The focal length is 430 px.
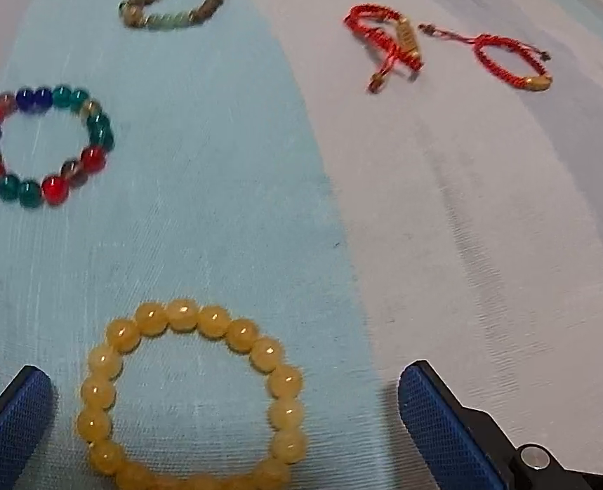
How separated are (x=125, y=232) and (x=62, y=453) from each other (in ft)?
0.246

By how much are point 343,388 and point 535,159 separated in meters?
0.162

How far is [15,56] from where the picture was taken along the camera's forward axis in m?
0.175

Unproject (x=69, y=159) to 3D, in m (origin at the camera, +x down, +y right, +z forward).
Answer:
(-0.033, -0.085, 0.142)

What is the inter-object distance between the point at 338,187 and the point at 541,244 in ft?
0.319

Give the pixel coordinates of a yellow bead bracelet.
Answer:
[182,316]

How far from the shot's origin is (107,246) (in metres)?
0.132

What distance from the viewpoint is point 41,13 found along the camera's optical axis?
20.2cm

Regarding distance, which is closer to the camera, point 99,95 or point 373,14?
point 99,95

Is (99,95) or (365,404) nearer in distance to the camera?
(365,404)

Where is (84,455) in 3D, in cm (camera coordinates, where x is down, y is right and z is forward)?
(5.9, -5.7, 9.7)

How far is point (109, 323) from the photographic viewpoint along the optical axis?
11.8cm

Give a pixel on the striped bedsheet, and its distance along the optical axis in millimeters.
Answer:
(298,186), 160 millimeters

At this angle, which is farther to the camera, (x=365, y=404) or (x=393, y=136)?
(x=393, y=136)

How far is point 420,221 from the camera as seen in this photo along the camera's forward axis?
0.533 feet

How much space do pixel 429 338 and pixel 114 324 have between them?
10.1 centimetres

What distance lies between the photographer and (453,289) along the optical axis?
15.0 centimetres

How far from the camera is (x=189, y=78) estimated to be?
18.1 cm

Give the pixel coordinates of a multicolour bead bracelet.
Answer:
(52, 191)

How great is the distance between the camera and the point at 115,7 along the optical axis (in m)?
0.212
